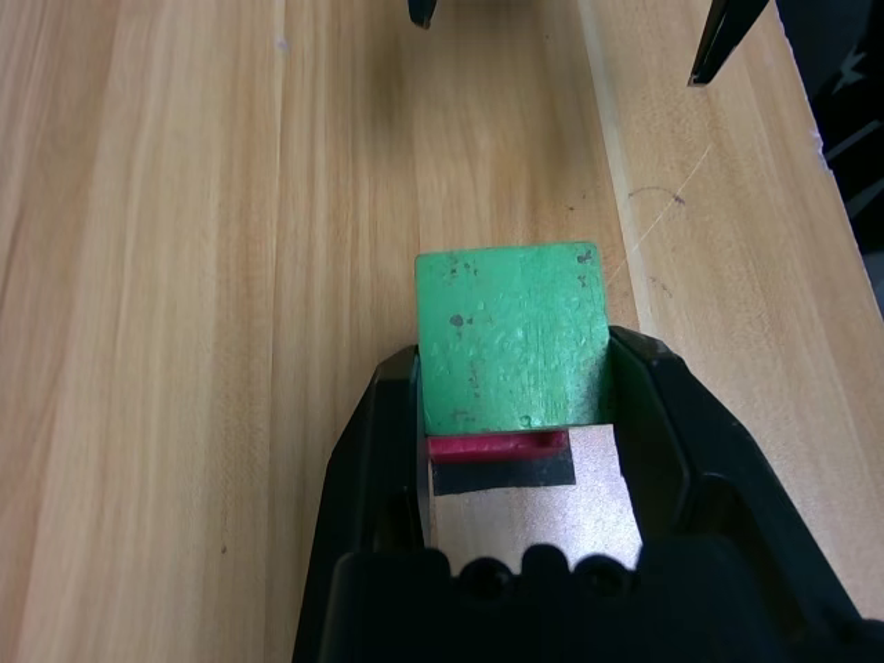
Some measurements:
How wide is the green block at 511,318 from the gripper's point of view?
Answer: Somewhere near 1.6 inches.
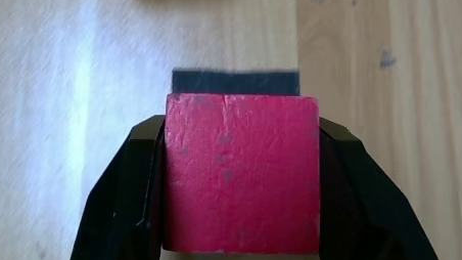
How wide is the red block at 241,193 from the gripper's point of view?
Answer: Somewhere near 1.5 inches.
